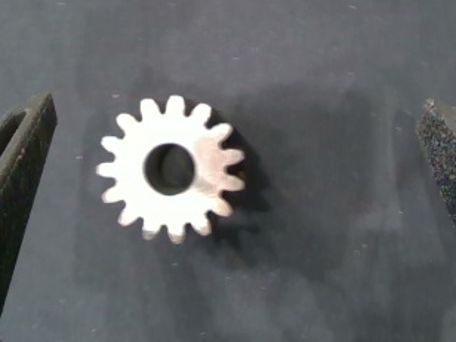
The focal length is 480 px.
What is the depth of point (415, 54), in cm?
15.3
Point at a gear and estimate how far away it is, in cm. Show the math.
Location: (165, 128)
Opposite edges: (163, 226), (181, 98)
Size in pixels = sqrt((181 - 163)^2 + (226 - 98)^2) = 129 px
Physical size: about 3.7 cm
Distance = focal length * physical size / size in pixels = 480 * 3.7 / 129 = 13.8 cm
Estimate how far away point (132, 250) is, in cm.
16.3
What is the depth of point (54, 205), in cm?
16.6
